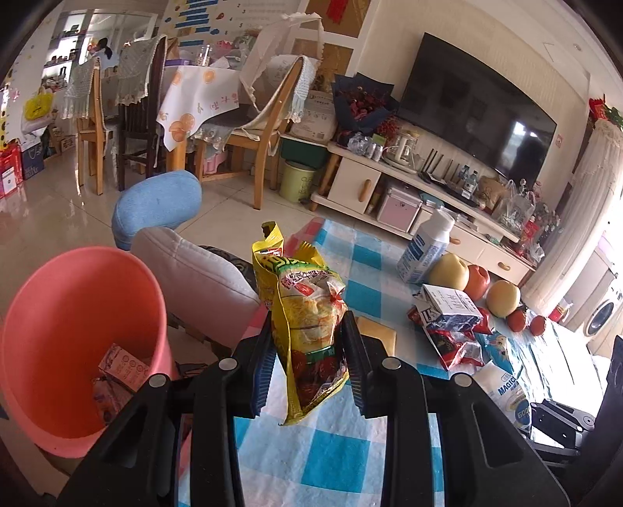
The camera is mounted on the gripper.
Query: Panning which way, left or right, would be sensible if you want the yellow apple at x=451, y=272 centred in the shot?
A: right
B: left
Result: A
Query: Pulling the white plastic bottle at x=431, y=238 to centre it in the picture: is the leading edge its right or left side?
A: left
B: right
Result: A
Query: Placing ten identical items end to end, which would make the shorter row: ten of the white plastic bottle at x=431, y=238 or the green bin at x=297, y=175?
A: the green bin
B: the white plastic bottle
Result: B
Query: Should the robot plan a wider path for the white plastic bottle at x=431, y=238 than for the green bin at x=297, y=175?
A: no
B: yes
Result: A
